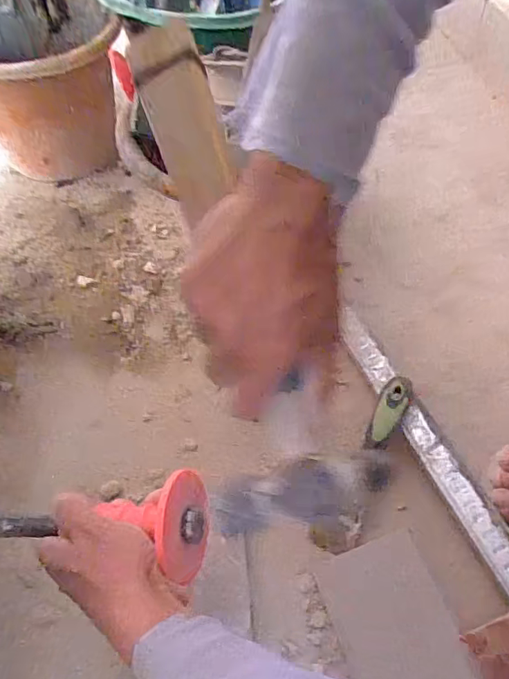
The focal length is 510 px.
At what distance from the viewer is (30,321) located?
2.035ft

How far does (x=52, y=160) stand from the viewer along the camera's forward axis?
0.748 meters

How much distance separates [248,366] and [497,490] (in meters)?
0.317

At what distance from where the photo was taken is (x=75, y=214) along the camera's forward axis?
2.397 feet

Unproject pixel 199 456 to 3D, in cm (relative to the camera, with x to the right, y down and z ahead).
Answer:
(-5.5, 12.2, 51.5)

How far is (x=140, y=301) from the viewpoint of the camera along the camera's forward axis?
63.9 cm

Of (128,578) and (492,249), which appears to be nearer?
(128,578)

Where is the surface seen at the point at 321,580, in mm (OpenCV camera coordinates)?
(61, 222, 432)

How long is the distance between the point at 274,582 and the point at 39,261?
1.605 feet

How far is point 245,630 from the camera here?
16.00 inches

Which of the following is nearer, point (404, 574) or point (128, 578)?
point (128, 578)

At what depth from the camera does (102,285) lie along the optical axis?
0.654 m

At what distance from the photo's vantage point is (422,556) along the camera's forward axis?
43.5 cm

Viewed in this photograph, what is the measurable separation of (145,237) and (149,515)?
0.435 m

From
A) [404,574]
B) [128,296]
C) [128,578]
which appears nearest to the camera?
[128,578]

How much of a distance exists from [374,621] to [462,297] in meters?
0.396

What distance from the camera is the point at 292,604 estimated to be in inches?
16.58

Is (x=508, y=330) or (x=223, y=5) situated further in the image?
(x=223, y=5)

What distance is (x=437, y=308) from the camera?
1.990 ft

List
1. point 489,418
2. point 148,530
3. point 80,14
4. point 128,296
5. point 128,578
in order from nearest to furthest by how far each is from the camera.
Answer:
point 128,578, point 148,530, point 489,418, point 128,296, point 80,14

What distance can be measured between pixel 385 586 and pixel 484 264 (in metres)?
0.430

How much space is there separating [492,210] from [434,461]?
40.9cm

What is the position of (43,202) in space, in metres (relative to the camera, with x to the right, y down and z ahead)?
(-0.276, -0.173, 0.738)
